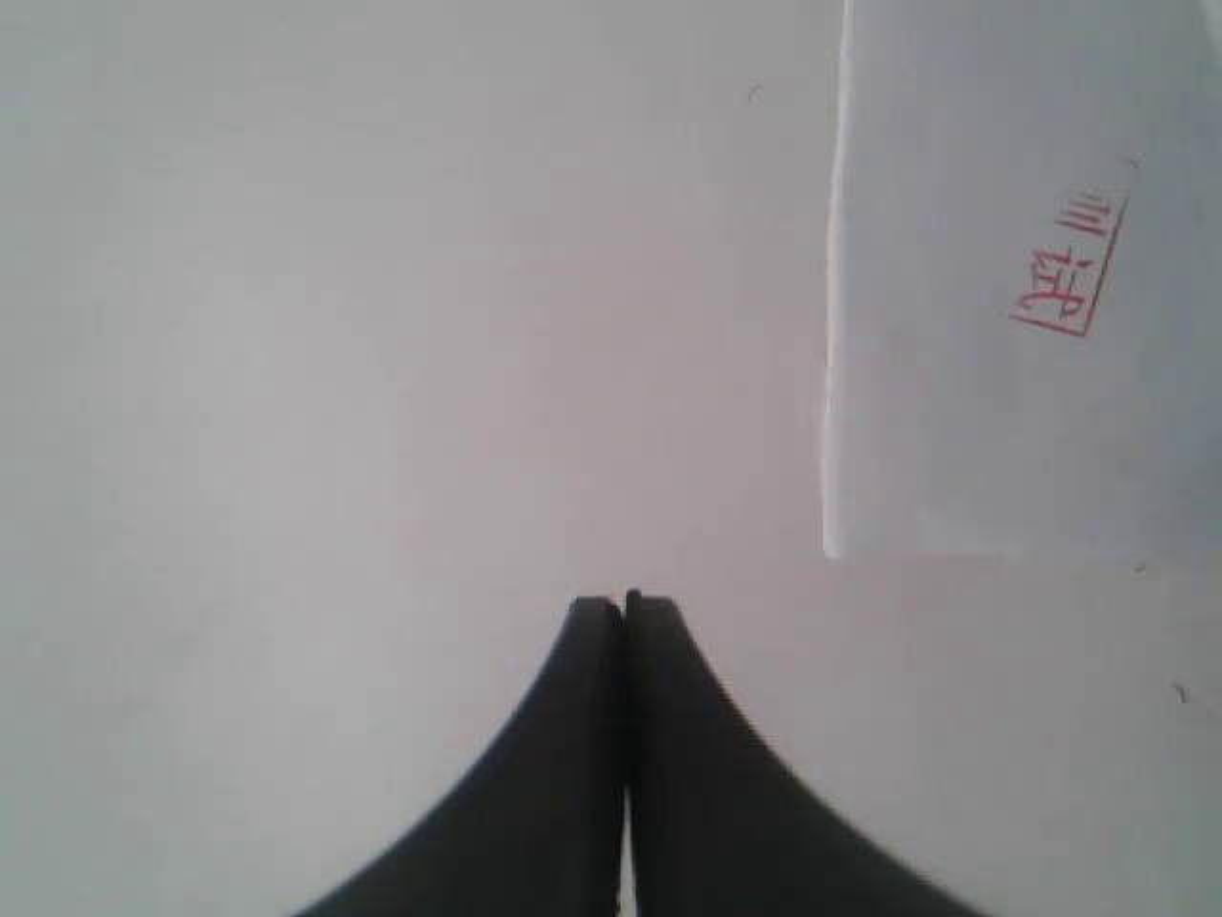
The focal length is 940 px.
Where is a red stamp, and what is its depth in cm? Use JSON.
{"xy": [1066, 272], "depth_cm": 21.3}
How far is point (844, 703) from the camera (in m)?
0.222
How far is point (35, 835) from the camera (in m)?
0.226
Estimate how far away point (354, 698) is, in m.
0.223
